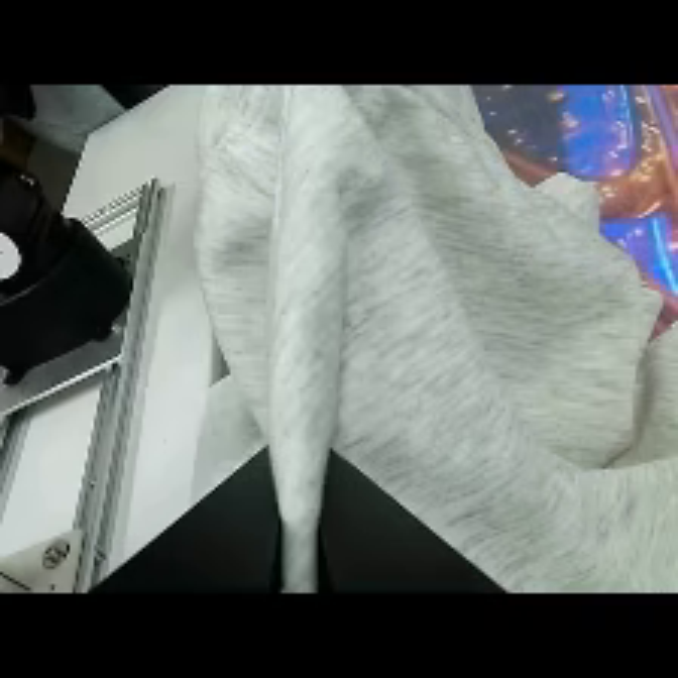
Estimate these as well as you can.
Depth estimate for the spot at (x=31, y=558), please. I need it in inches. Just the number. 19.7
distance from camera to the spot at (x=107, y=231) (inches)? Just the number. 32.7
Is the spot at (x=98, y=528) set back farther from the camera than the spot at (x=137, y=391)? no
